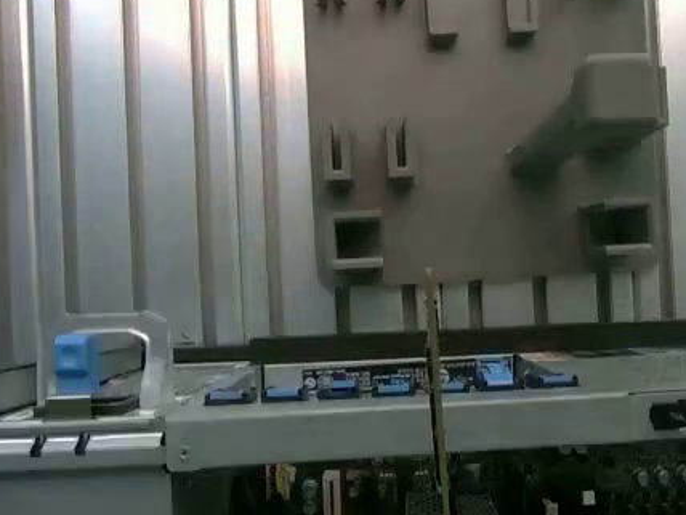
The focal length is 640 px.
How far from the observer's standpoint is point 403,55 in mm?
379

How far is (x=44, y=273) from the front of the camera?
0.388m

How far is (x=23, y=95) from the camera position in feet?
1.296

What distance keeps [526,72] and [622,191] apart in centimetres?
9.2

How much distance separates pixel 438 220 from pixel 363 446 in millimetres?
192

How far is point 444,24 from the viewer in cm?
37.0

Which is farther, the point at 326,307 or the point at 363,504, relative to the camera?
the point at 326,307

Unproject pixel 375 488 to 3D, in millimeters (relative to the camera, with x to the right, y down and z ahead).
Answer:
(19, 130, 352)

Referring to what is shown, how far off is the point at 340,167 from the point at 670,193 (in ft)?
0.665

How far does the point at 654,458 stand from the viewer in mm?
346

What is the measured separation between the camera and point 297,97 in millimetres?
387

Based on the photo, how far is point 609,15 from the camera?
0.375m

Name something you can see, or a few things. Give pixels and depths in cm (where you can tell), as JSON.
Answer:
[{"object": "tray", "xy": [459, 97], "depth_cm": 37.6}, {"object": "ram", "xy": [435, 369]}]

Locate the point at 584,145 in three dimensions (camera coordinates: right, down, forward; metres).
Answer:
(0.111, -0.052, 0.285)

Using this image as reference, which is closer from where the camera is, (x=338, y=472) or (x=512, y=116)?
(x=338, y=472)

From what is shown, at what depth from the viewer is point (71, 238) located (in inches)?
15.29

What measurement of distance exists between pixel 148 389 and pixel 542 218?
243mm

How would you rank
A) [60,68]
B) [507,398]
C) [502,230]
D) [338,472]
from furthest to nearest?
1. [60,68]
2. [502,230]
3. [338,472]
4. [507,398]
